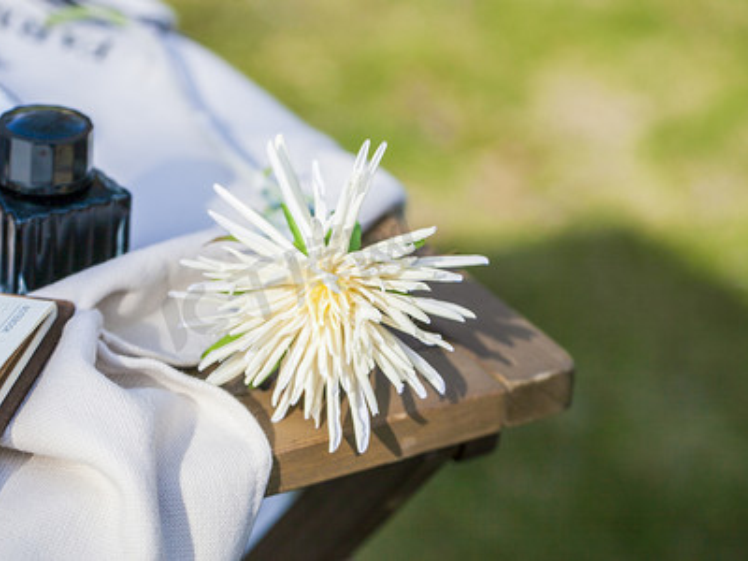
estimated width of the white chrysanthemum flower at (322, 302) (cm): 9.1
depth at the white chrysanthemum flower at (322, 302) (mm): 538
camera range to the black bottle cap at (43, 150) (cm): 58.4
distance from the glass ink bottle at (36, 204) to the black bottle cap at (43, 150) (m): 0.025
